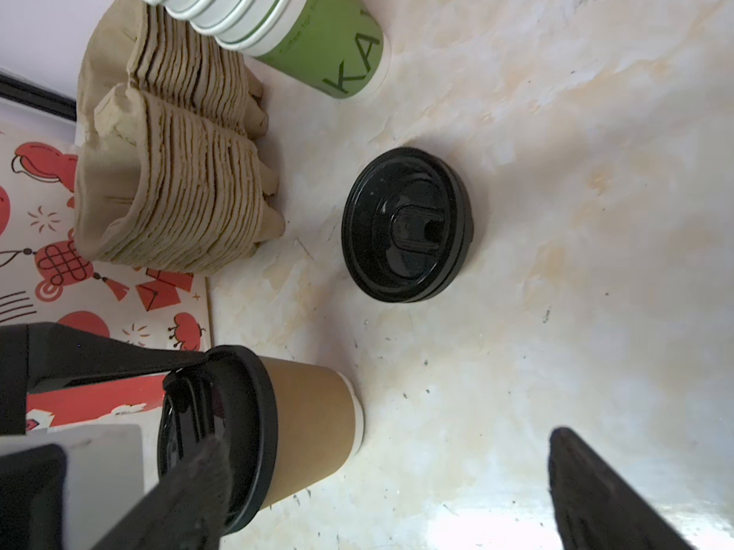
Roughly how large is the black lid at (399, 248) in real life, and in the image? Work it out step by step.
True span ~ 8.9 cm
Endpoints: (382, 300), (431, 155)
Span in pixels = sqrt((431 - 382)**2 + (300 - 155)**2) = 153 px
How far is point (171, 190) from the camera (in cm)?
26.1
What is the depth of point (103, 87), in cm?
34.5
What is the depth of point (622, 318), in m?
0.198
